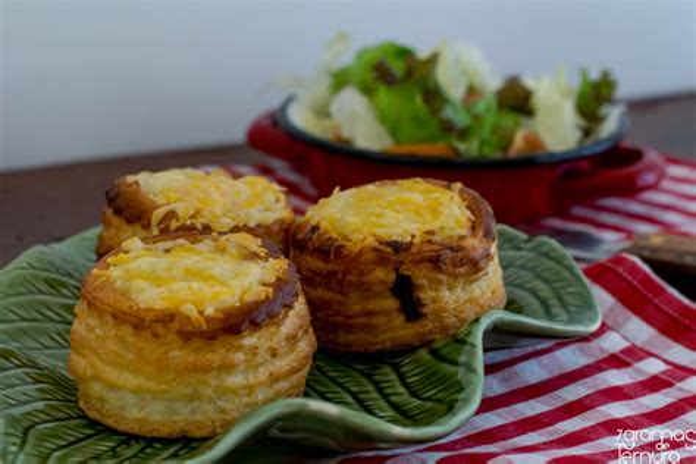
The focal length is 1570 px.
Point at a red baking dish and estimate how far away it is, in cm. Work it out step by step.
Pixel: (486, 176)
Opposite edges: (248, 141), (654, 182)
Apparent size = sqrt((654 - 248)^2 + (182 - 141)^2) = 408 px
Real size: about 22.4 cm
Depth = focal length * real size / apparent size = 1570 * 22.4 / 408 = 86.2 cm
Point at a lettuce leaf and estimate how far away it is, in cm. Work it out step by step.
Pixel: (370, 68)
Opposite edges: (332, 85), (411, 49)
Apparent size = sqrt((411 - 332)^2 + (85 - 49)^2) = 87 px
Real size: about 5.2 cm
Depth = focal length * real size / apparent size = 1570 * 5.2 / 87 = 93.8 cm
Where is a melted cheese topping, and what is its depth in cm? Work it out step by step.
Pixel: (196, 273)
Opposite edges: (96, 272), (284, 272)
Apparent size = 284 - 96 = 188 px
Real size: about 7.1 cm
Depth = focal length * real size / apparent size = 1570 * 7.1 / 188 = 59.3 cm
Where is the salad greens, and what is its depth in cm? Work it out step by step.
Pixel: (457, 103)
Opposite edges: (307, 115), (607, 112)
Apparent size = sqrt((607 - 307)^2 + (115 - 112)^2) = 300 px
Real size: about 17.4 cm
Depth = focal length * real size / apparent size = 1570 * 17.4 / 300 = 91.1 cm
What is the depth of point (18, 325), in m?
0.64
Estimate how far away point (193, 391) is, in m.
0.58
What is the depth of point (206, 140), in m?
1.14
